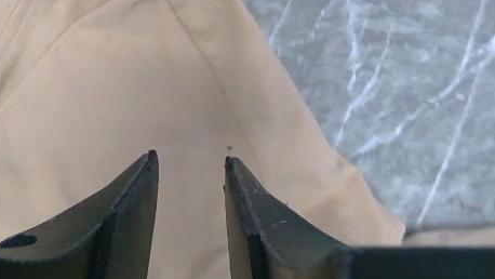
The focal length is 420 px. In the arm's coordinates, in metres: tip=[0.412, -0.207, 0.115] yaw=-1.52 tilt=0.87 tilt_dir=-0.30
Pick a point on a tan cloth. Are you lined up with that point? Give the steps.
Tan cloth: at (111, 45)
Where the gripper would land if it went straight down: (131, 130)
Error right in the image: about -0.012 m
Error up in the image: about 0.048 m
Image right, in the arm's axes = (cos(yaw), sin(yaw)) = (cos(-1.52), sin(-1.52)) = (0.051, -0.999)
Image up, in the arm's axes = (-sin(yaw), cos(yaw)) = (0.999, 0.051)
Move = error right * image right + error up * image up = -0.012 * (0.051, -0.999) + 0.048 * (0.999, 0.051) = (0.047, 0.014) m
Target = tip + move = (0.412, -0.207) + (0.047, 0.014) = (0.459, -0.193) m
Length of the move = sqrt(0.047^2 + 0.014^2) = 0.049 m
Lined up (within 0.02 m)? 0.049 >= 0.02, so no
